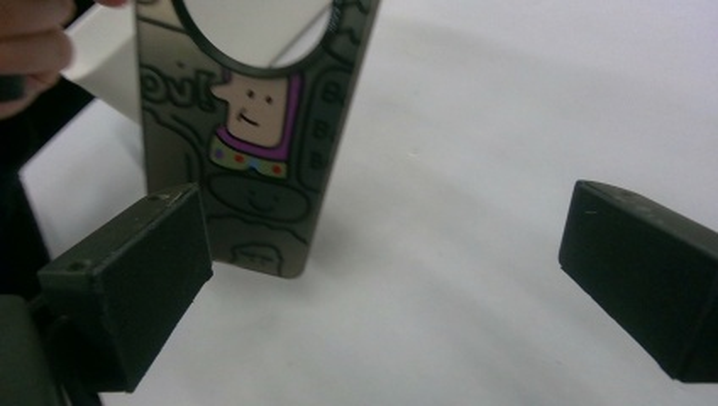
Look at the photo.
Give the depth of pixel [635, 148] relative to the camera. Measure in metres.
0.183 metres
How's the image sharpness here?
Soft and a bit blurry
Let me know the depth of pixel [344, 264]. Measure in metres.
0.210 metres
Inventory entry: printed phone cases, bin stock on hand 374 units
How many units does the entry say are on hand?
The entry lists 374 units on hand.
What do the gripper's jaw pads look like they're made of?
Black foam or rubber
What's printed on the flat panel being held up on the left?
Cartoon doodles, including a colored-in face
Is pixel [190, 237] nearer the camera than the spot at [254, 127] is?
Yes
